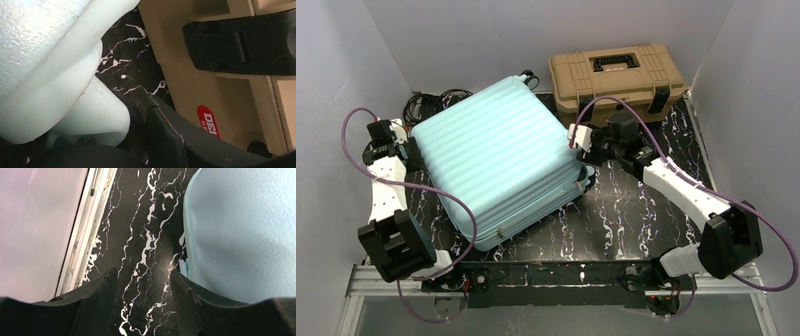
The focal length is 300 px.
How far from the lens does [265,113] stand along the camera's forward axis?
0.906 feet

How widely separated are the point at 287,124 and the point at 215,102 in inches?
3.91

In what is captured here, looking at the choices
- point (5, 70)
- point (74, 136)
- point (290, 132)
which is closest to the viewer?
point (5, 70)

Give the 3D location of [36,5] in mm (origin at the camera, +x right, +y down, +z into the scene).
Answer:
(-27, -19, 67)

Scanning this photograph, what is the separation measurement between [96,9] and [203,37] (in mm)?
208

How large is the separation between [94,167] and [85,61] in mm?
35

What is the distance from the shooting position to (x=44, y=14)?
0.226 feet

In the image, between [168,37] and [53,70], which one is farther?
[168,37]

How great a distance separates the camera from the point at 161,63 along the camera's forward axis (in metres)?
0.386

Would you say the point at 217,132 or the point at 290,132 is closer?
the point at 290,132

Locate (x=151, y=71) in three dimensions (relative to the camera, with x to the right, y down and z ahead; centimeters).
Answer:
(0.3, -1.6, 40.0)

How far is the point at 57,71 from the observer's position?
0.263 feet

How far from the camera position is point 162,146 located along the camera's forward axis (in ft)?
0.341

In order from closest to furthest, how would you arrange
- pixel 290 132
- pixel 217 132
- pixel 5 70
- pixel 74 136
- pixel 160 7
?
pixel 5 70 → pixel 74 136 → pixel 290 132 → pixel 160 7 → pixel 217 132

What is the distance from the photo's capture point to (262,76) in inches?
10.14

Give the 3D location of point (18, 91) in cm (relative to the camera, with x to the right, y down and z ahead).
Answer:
(-3.4, 0.2, 7.4)

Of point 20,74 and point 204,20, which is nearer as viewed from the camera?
point 20,74

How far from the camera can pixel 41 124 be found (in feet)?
0.274

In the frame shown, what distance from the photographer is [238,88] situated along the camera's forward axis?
322mm

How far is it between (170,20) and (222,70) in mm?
88

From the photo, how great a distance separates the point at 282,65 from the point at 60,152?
0.641 ft

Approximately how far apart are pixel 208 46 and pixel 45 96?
0.719 feet

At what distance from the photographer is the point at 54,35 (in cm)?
7.2
